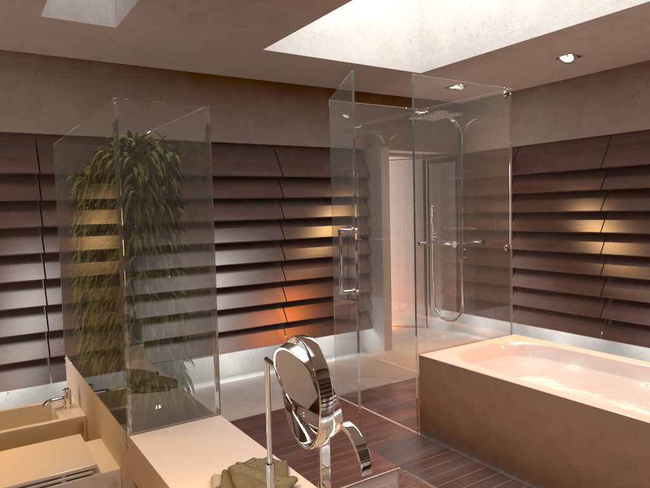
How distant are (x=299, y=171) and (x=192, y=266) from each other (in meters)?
3.16

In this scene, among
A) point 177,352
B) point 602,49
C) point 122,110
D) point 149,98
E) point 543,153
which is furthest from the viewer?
point 543,153

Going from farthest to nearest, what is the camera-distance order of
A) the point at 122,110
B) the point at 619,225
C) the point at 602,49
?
the point at 619,225
the point at 602,49
the point at 122,110

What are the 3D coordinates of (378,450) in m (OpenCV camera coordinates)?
(0.31, 1.20, 3.26)

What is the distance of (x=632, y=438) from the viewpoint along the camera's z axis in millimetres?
2372

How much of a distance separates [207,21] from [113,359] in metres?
2.03

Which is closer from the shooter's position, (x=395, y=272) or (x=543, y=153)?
(x=395, y=272)

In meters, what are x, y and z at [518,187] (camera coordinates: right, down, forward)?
(1.96, -0.57, 5.70)

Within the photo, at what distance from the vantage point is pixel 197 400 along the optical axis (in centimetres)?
216

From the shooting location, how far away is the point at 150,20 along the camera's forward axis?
319cm

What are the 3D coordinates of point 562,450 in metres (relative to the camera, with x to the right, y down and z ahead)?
(1.12, 0.97, 2.66)

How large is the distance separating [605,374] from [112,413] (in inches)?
105

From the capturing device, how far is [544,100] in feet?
17.8

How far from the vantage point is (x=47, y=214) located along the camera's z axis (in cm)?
407

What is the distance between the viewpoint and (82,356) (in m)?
2.73

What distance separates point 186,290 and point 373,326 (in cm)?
250

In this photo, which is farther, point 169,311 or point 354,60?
point 354,60

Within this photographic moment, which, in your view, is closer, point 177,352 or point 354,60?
point 177,352

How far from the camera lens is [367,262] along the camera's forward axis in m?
4.35

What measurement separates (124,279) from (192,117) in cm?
65

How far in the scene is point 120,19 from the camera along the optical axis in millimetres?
3210

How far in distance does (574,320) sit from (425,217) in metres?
2.65

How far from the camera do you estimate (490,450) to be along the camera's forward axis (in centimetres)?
302
